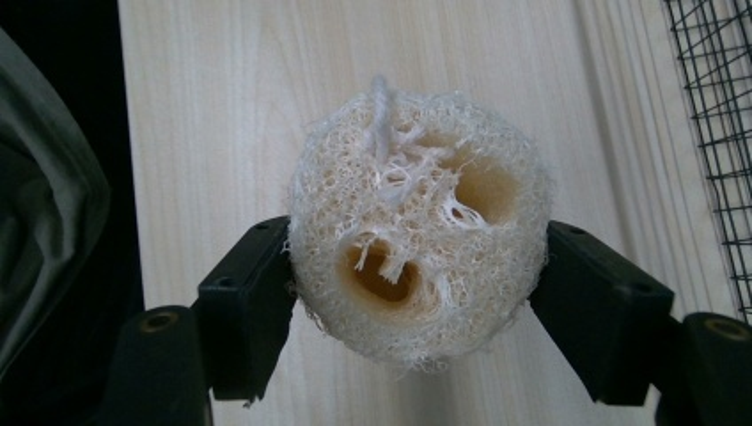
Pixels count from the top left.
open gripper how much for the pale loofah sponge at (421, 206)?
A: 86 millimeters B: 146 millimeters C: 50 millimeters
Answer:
C: 50 millimeters
